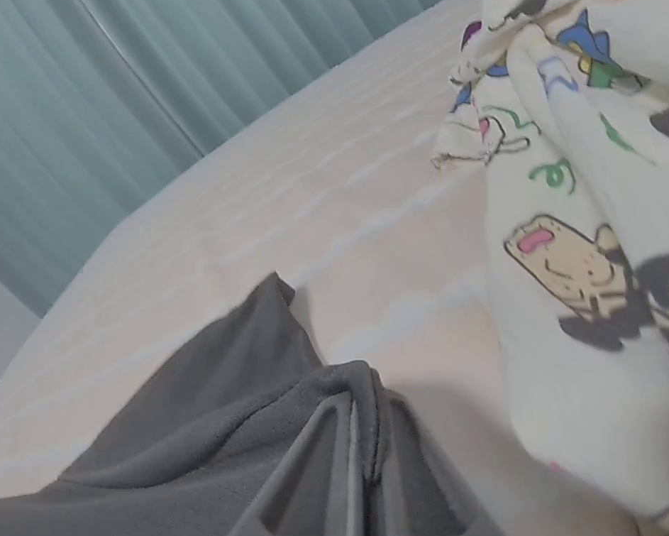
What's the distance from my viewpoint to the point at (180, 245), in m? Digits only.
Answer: 0.454
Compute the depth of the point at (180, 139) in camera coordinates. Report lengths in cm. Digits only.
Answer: 138.1
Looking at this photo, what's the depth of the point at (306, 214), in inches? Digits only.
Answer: 11.1
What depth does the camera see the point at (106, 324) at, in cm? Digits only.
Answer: 41.7
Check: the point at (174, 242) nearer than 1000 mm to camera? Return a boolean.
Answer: true
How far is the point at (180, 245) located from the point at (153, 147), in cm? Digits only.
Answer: 119.5
